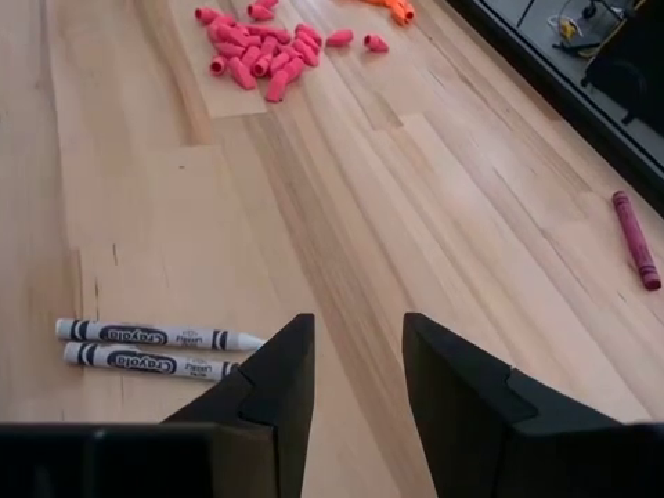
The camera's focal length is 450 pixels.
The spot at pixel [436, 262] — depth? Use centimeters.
26.4 centimeters.
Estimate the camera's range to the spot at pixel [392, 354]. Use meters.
About 0.222 meters.
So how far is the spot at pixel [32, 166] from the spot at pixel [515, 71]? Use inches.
15.8 inches or so.
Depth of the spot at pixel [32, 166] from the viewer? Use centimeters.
The depth is 24.8 centimeters.
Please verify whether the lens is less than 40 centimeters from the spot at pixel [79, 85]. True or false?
True.
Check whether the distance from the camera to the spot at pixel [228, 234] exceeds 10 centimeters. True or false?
True.
